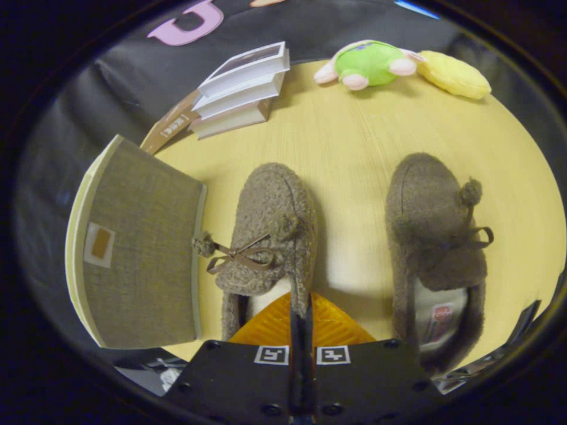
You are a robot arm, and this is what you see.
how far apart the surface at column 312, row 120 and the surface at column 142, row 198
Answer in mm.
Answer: ~270 mm
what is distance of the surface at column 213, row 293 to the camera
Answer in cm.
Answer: ~22.2 cm
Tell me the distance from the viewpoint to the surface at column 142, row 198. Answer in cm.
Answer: ~18.4 cm
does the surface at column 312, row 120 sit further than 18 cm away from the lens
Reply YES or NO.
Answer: YES
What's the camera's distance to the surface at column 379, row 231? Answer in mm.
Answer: ~177 mm
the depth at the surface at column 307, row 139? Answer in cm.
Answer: ~25.8 cm
